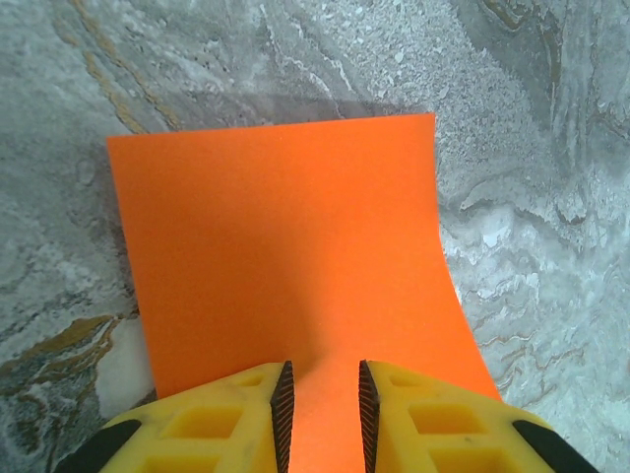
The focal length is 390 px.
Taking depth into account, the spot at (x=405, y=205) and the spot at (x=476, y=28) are 7.3 centimeters apart.
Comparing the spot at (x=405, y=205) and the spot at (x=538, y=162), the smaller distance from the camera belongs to the spot at (x=405, y=205).
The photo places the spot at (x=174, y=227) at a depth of 7.6 centimeters.
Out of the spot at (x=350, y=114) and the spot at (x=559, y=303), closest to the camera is the spot at (x=350, y=114).
